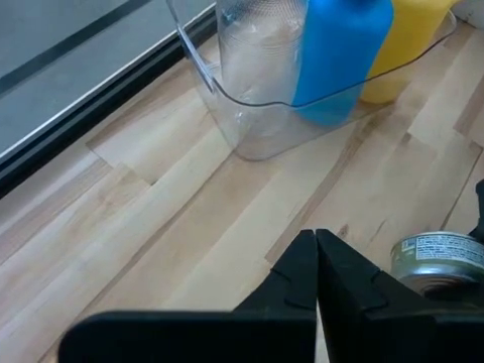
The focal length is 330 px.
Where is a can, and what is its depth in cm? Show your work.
Position in the image: (441, 260)
Edges: (438, 231), (450, 286)
Size in the image = √((450 − 438)² + (286 − 231)²) = 56 px
Actual size ≈ 4.1 cm
Depth = focal length × actual size ÷ size in the image = 330 × 4.1 ÷ 56 = 24.2 cm
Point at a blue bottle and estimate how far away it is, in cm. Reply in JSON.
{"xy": [347, 28], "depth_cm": 26.0}
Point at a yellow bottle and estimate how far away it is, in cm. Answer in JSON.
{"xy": [420, 14], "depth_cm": 28.5}
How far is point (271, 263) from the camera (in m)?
0.303
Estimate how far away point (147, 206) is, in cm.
31.3
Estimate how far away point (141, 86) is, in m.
0.366
